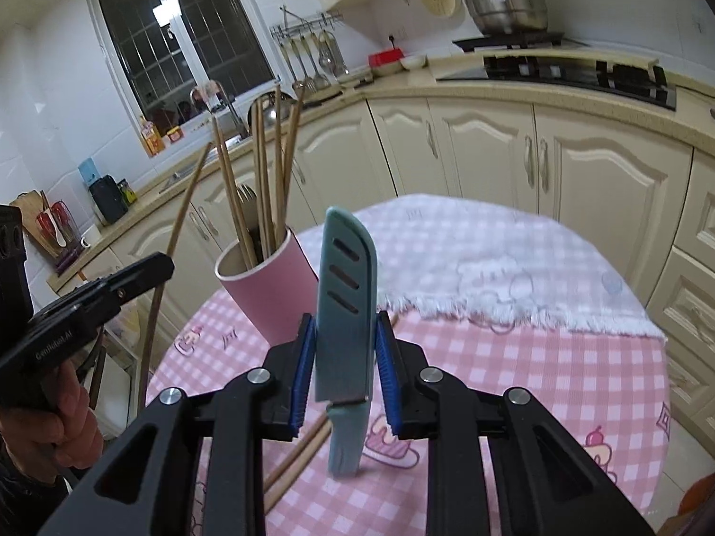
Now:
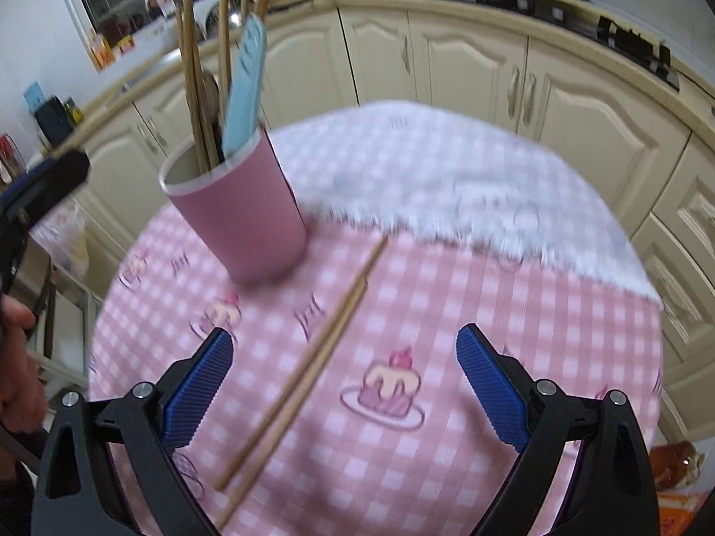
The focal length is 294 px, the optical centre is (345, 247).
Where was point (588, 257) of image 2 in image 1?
[580, 310]
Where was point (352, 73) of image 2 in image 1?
[386, 160]
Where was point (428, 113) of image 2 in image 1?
[439, 203]
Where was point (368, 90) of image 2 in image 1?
[403, 176]
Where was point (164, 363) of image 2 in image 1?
hidden
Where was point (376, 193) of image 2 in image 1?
[391, 280]
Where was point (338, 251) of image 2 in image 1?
hidden
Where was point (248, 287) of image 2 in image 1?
hidden
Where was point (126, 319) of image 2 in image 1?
[179, 378]
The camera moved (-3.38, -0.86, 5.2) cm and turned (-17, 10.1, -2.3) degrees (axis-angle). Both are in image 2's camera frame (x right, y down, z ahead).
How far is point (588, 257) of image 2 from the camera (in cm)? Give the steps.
In image 1: (580, 310)
Lens distortion: too large to triangulate
Depth by eye ≈ 18.1 cm
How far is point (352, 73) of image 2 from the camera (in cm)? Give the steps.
In image 1: (386, 160)
Lens distortion: too large to triangulate
Depth by eye ≈ 114.5 cm
